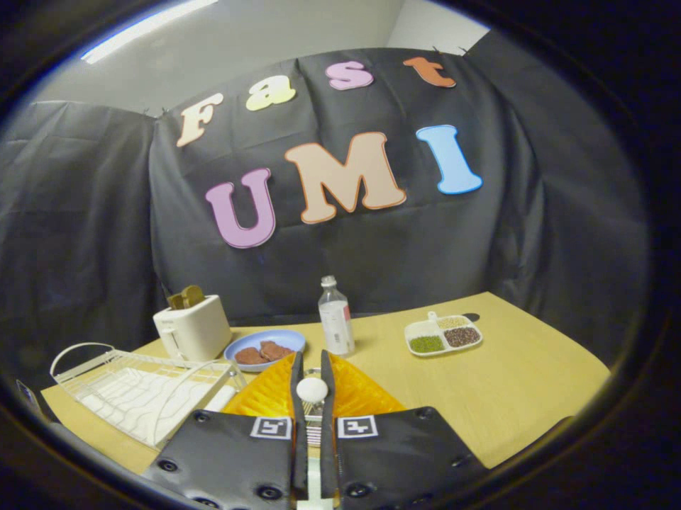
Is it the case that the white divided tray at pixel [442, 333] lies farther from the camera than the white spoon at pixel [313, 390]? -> yes
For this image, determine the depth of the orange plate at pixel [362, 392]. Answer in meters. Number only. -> 0.09
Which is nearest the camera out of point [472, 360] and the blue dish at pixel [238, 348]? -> point [472, 360]
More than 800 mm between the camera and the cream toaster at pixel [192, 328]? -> no
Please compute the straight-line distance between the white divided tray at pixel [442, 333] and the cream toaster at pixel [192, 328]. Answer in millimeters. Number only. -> 539
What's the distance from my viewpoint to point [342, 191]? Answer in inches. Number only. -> 28
